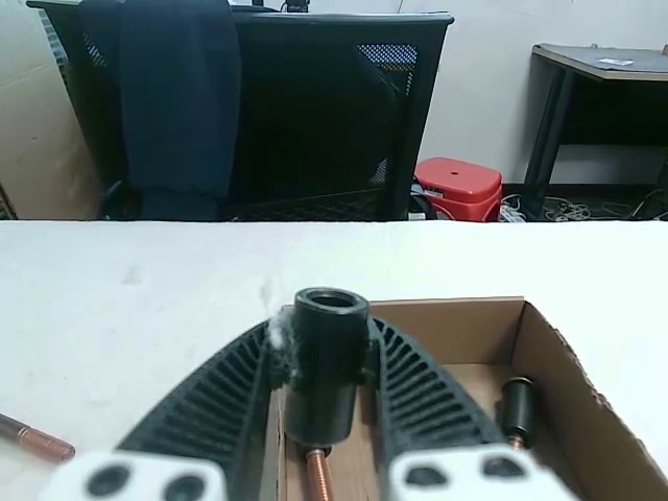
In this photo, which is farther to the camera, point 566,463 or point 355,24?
point 355,24

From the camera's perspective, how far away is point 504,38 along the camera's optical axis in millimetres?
2645

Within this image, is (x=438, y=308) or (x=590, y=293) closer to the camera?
(x=438, y=308)

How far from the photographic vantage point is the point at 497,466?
76 millimetres

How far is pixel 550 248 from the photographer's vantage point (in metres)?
0.49

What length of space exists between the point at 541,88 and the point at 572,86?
0.554ft

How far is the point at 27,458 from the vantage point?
25.6 centimetres

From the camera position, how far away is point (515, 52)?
8.827 ft

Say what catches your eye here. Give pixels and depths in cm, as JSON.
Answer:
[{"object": "sleeved bolt", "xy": [326, 359], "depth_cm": 12.6}]

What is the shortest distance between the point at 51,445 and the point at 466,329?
0.25 metres

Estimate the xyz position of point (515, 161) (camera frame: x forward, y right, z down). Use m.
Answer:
(3.071, 1.120, -0.582)

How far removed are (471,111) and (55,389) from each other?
2.86 m

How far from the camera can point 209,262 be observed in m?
0.43

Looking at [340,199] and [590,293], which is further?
[340,199]

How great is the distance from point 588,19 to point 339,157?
2.60 m

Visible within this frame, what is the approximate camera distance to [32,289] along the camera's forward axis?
378 millimetres

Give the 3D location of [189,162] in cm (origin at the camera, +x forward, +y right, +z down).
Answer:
(54.7, -17.9, -10.3)

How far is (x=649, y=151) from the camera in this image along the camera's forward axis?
9.740ft
